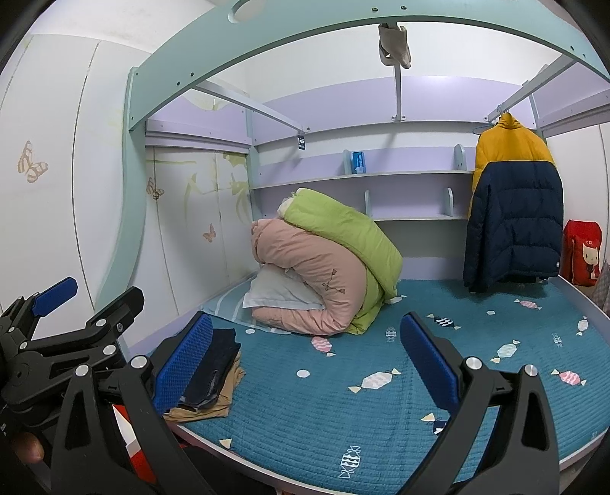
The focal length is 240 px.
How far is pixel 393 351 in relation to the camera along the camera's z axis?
28.88 inches

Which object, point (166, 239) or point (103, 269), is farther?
point (166, 239)

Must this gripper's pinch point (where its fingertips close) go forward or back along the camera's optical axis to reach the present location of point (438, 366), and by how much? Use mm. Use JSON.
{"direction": "back", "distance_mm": 57}

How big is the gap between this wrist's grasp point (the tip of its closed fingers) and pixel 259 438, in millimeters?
548

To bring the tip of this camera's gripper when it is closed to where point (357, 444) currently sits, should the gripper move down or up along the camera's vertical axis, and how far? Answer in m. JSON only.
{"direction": "down", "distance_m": 0.423}

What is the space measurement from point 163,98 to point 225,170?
0.726m

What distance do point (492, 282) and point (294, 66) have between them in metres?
1.692

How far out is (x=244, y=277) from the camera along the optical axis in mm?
1442

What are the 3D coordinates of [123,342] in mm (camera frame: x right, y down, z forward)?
(-701, 363, 659)

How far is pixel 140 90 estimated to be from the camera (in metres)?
0.567

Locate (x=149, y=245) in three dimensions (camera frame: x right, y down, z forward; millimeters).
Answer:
(-645, -17, 830)

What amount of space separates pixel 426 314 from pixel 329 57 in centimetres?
156.2

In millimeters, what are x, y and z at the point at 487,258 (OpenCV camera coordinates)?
(797, 40, 800)

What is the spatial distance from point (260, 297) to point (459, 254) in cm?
110.5

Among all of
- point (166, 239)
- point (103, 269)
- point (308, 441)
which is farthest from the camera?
point (166, 239)

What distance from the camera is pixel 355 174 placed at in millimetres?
1157

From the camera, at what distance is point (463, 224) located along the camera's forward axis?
110.0cm

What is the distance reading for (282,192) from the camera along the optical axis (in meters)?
1.456

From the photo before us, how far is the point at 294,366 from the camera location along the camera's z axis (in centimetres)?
72.9

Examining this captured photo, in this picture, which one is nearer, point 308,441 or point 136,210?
point 308,441

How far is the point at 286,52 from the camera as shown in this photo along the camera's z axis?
1197mm

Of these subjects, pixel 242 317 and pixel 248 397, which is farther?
pixel 242 317

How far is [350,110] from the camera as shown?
1164 mm

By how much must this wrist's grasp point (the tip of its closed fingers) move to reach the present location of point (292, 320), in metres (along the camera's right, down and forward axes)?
(-0.049, 0.245, 0.776)

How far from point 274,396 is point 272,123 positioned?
146.5 cm

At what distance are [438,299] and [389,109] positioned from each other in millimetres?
1050

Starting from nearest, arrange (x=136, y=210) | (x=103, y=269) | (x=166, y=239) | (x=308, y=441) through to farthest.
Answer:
(x=308, y=441)
(x=103, y=269)
(x=136, y=210)
(x=166, y=239)
